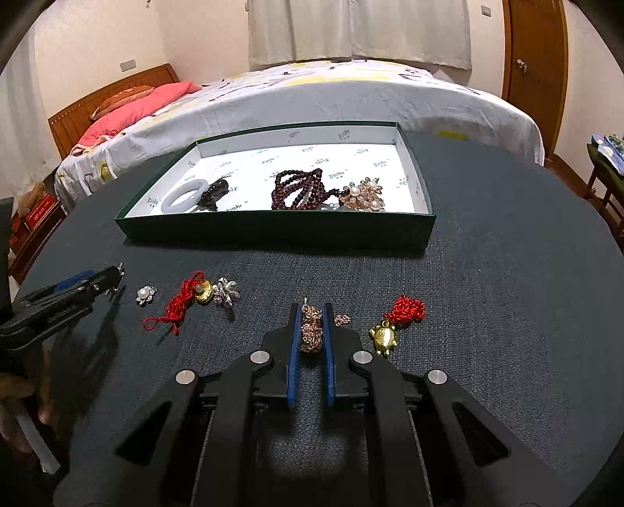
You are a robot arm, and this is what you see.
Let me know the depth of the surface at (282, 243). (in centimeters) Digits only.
19.5
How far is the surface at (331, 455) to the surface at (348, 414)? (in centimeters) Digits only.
2.5
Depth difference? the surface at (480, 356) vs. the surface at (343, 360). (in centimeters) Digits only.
3.4
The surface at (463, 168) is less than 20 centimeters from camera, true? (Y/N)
N.
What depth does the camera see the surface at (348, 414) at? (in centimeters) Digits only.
10.5
